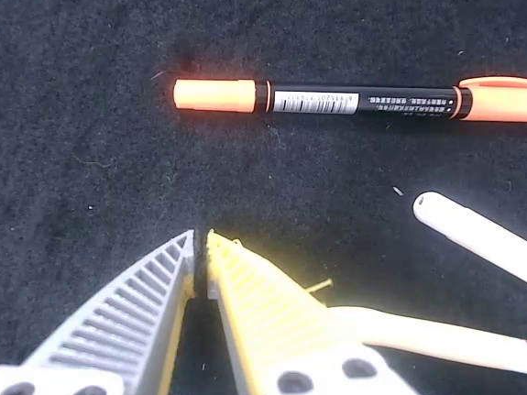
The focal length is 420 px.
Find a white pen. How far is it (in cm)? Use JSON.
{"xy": [483, 239], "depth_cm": 14.5}
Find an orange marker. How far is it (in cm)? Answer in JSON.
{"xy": [355, 101], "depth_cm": 15.0}
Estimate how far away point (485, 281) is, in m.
0.15
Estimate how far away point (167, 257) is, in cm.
11.8
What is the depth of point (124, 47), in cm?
15.9
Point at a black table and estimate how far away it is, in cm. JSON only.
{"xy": [53, 97], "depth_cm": 15.7}
